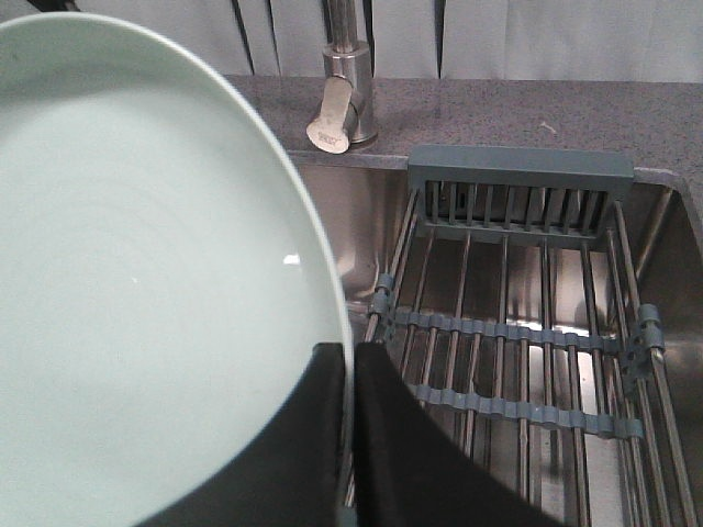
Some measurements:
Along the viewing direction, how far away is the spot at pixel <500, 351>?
about 42.0 cm
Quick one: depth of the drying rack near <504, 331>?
about 43.0 cm
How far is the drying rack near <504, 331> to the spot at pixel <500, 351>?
about 1.9 cm
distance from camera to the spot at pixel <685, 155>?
about 49.2 cm
